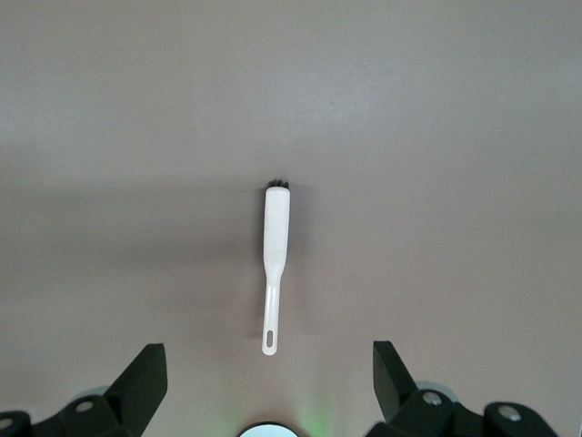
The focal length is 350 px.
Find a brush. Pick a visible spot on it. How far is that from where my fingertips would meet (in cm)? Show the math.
Where the fingertips would meet: pixel (270, 348), depth ~ 16.4 cm
Brush: pixel (273, 236), depth ~ 57.2 cm
Forward = object depth - fingertip depth = 57.2 - 16.4 = 40.8 cm
Right of the fingertips ~ -2.2 cm
Down from the fingertips ~ -3.3 cm
Distance = sqrt(forward**2 + right**2 + down**2) = sqrt(40.8**2 + (-2.2)**2 + (-3.3)**2) = 41.0 cm
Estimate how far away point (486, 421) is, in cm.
9.8
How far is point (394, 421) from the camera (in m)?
0.087
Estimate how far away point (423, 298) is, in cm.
65.8
